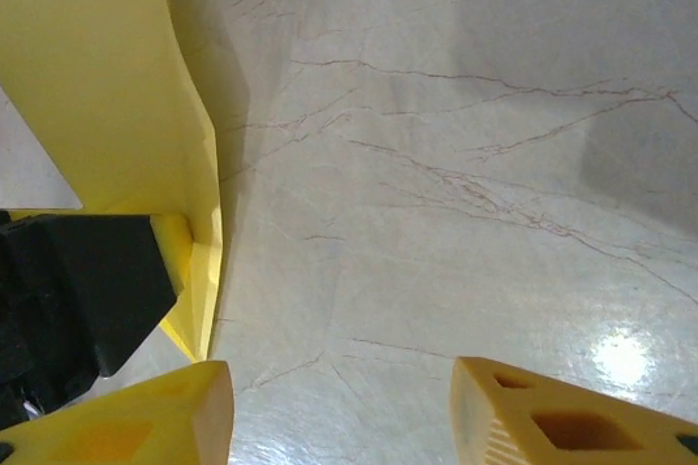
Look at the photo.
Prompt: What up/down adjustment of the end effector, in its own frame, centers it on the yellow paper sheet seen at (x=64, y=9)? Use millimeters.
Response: 46 mm up.

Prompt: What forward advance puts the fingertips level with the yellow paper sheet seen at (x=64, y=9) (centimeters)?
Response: 17.4 cm.

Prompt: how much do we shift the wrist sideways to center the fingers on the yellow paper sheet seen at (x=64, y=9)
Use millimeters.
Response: 123 mm left.

